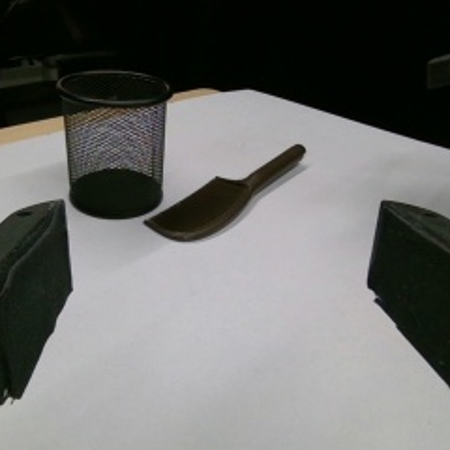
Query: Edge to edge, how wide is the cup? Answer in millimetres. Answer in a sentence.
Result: I'd say 76 mm.
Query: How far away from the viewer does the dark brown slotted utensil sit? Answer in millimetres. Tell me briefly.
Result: 343 mm, roughly.
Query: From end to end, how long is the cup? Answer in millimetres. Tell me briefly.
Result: 125 mm, roughly.
